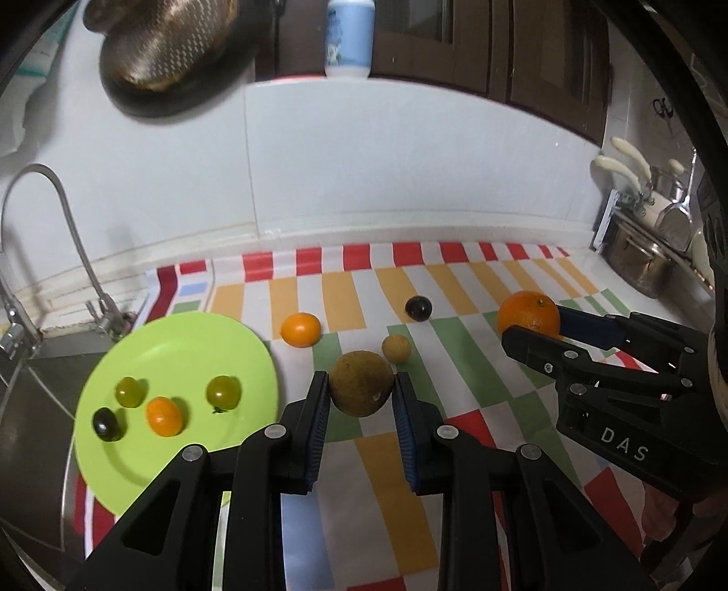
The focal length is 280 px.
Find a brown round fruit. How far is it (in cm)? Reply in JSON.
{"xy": [361, 383], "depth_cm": 10.0}
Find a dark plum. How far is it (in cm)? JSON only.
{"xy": [417, 308], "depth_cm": 28.6}
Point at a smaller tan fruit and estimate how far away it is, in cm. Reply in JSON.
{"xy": [396, 348], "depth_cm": 24.3}
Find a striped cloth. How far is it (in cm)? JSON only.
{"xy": [460, 345], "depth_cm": 26.9}
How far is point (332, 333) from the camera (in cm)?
27.8
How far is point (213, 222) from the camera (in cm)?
32.7
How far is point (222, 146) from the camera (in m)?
0.27
